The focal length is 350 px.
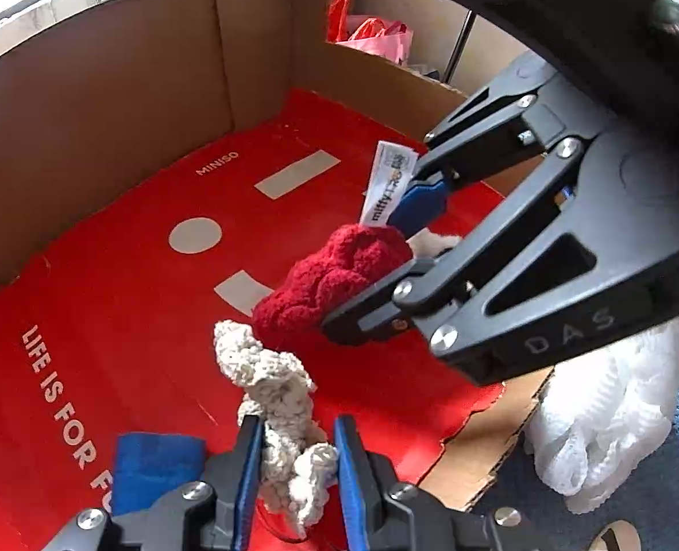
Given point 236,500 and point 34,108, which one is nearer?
point 236,500

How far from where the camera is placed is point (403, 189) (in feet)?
0.456

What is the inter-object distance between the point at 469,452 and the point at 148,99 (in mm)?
261

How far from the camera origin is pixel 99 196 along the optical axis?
0.198 m

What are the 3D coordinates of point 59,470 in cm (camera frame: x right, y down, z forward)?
(-13.1, 8.6, 10.7)

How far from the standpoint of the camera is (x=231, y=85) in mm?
227

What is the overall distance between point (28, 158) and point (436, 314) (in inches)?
8.78

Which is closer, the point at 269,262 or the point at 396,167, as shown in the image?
the point at 396,167

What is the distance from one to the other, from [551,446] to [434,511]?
0.285 feet

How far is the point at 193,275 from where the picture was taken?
17.9 centimetres

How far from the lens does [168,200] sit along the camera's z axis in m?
0.214

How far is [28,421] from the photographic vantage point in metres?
0.116

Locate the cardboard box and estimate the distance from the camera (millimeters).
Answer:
[78,111], 149 millimeters

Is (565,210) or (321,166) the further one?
(321,166)

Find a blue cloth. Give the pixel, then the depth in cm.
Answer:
(153, 466), 10.5 cm

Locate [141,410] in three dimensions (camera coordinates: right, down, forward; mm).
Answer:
(-90, 59, 133)

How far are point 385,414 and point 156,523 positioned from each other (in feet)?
0.367

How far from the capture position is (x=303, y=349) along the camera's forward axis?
0.151m

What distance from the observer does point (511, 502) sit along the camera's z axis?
0.423ft
